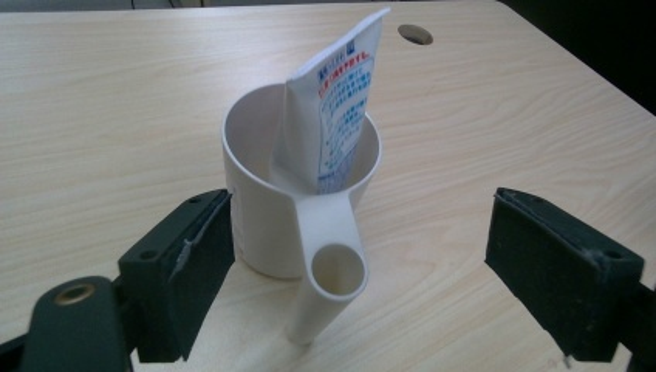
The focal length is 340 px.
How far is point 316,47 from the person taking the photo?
37.6 cm

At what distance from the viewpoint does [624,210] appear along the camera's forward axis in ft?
1.040

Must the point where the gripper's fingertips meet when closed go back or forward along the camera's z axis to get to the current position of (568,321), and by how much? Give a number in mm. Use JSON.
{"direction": "back", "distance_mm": 45}

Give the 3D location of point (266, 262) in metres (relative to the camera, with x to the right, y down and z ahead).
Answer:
(-0.036, 0.044, 0.195)

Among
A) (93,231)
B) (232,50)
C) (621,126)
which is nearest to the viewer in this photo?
(93,231)

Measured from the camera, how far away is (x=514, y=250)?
84 millimetres

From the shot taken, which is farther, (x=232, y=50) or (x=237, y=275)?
(x=232, y=50)

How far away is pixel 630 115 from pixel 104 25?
615mm

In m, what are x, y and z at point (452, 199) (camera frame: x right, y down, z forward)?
(0.104, 0.011, 0.282)

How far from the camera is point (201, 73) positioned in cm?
31.3

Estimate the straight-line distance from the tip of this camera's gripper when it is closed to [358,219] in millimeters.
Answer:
140

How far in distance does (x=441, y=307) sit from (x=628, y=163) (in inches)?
12.03

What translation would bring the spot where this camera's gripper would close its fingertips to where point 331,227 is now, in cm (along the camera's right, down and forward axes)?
(-0.8, 0.8, 1.5)

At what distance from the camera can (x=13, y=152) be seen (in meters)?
0.229

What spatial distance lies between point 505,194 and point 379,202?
17.6 centimetres

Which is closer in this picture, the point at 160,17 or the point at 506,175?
the point at 506,175

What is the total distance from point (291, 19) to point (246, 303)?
0.336m

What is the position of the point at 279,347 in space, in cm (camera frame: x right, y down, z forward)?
(-2.8, 9.2, 19.1)

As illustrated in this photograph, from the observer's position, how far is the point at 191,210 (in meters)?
0.082

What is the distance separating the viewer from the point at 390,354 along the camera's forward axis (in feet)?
0.659

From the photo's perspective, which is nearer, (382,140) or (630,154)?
(382,140)

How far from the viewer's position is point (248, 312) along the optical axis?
198 mm

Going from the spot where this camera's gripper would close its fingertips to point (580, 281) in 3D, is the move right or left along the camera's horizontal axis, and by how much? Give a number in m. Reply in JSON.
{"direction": "right", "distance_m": 0.040}

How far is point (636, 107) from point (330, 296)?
54.0 cm

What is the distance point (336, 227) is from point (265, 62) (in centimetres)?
26.5

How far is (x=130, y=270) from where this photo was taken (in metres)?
0.062

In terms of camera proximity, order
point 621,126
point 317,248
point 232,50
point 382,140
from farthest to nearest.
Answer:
point 621,126 → point 232,50 → point 382,140 → point 317,248
